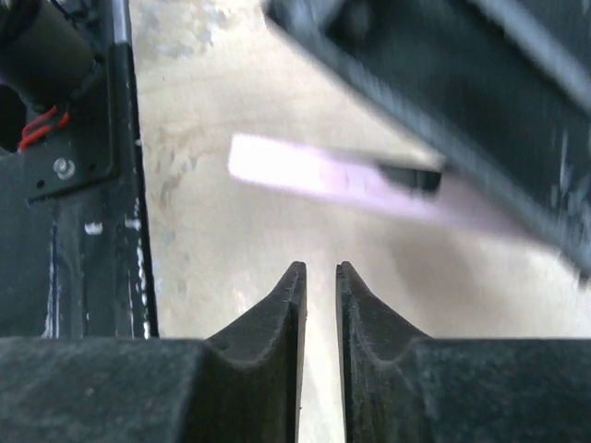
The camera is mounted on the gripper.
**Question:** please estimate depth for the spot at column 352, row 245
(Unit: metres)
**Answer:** 0.232 m

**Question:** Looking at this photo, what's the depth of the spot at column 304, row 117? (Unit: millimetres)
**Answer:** 273 mm

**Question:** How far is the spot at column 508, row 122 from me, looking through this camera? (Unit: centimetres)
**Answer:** 7.2 cm

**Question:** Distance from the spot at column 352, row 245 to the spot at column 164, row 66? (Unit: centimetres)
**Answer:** 21.3 cm

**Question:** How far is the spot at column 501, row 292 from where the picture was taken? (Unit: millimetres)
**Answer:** 201 mm

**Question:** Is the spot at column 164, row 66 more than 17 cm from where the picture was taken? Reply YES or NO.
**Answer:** YES

